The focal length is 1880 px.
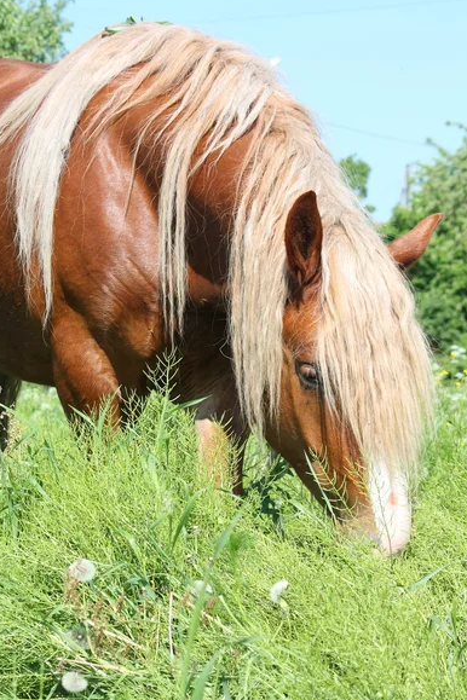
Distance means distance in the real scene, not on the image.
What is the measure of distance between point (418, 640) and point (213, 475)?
1.96 metres

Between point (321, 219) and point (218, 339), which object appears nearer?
point (321, 219)

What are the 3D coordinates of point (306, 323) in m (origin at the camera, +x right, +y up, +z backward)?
(0.23, 0.08, -5.84)

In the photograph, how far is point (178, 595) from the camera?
15.5 feet

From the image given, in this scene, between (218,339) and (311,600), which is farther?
(218,339)

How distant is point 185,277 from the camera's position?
21.8 feet

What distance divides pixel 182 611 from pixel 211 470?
146 centimetres

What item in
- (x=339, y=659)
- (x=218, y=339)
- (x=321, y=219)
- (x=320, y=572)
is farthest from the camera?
(x=218, y=339)

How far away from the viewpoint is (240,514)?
4993mm

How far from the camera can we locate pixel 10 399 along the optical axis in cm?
966

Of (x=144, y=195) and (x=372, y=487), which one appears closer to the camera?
(x=372, y=487)

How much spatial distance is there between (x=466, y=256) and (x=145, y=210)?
32132mm

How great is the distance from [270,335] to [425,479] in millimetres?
1260

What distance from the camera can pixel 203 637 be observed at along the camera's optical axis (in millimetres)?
4412

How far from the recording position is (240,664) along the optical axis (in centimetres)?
426

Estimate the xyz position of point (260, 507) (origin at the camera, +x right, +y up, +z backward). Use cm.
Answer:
(9, -51, -606)

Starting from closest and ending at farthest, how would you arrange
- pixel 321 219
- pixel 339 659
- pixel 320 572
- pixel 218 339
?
1. pixel 339 659
2. pixel 320 572
3. pixel 321 219
4. pixel 218 339

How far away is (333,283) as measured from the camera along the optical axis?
5.77m

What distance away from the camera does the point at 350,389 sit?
5578 millimetres

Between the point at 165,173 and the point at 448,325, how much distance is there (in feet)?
91.5

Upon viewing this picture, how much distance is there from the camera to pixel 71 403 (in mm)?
7176

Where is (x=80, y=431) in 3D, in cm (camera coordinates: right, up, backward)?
(-56, -29, -681)

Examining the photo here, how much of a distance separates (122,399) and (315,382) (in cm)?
137
